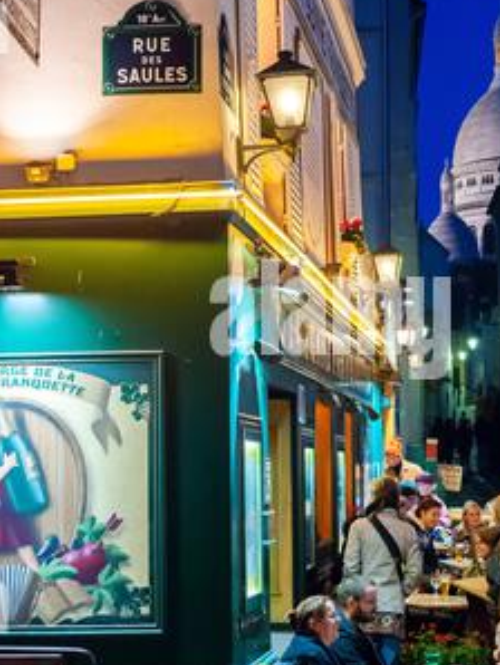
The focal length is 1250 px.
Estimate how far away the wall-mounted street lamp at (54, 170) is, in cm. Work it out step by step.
Endpoints: (24, 176), (78, 161)
True size ≈ 35.1 cm
Size in pixels = √((78 - 24)² + (176 - 161)²) = 56 px
Distance from the camera = focal length × true size / size in pixels = 1250 × 35.1 / 56 = 783.5 cm
